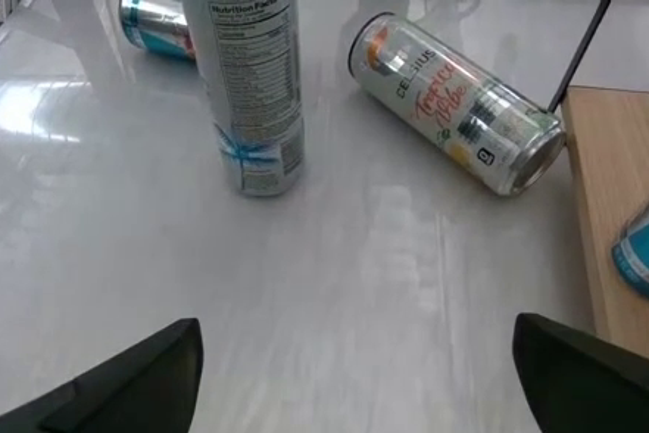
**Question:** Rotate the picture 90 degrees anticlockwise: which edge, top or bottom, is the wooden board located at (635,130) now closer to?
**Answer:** Top.

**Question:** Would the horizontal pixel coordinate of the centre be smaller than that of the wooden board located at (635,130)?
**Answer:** Yes.

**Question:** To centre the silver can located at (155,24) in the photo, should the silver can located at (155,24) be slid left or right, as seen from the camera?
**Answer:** Right.

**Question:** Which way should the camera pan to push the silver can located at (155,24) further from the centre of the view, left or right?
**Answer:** Right.

